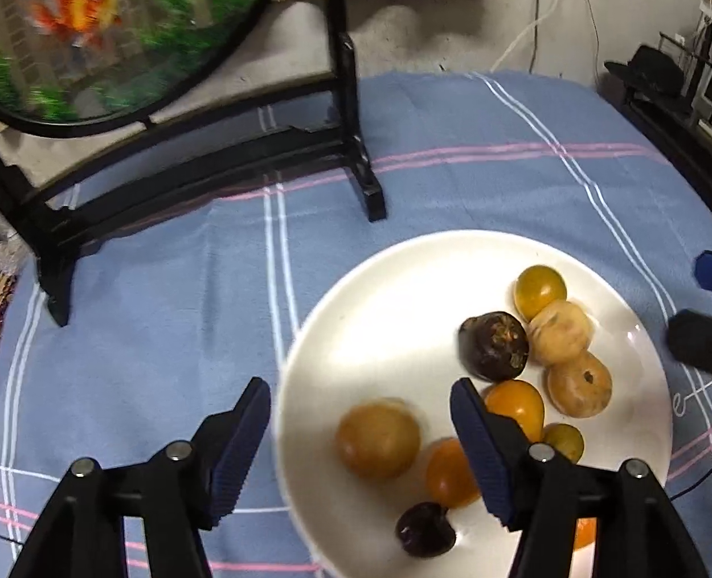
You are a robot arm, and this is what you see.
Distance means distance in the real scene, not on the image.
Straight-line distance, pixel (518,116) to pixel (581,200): 5.7 in.
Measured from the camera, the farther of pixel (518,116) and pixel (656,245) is pixel (518,116).
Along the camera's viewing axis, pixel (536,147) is 12.6 in out.
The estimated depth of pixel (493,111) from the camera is 14.1 in.
